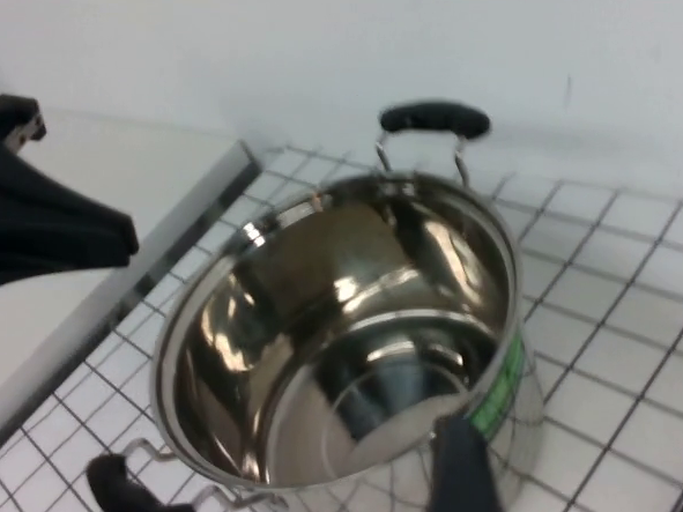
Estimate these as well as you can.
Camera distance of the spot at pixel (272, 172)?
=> 70.9 cm
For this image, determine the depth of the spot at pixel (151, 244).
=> 69.7 cm
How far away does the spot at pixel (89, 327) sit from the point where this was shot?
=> 66.0 cm
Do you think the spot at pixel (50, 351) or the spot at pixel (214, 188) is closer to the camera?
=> The spot at pixel (50, 351)
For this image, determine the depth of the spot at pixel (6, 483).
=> 56.3 cm
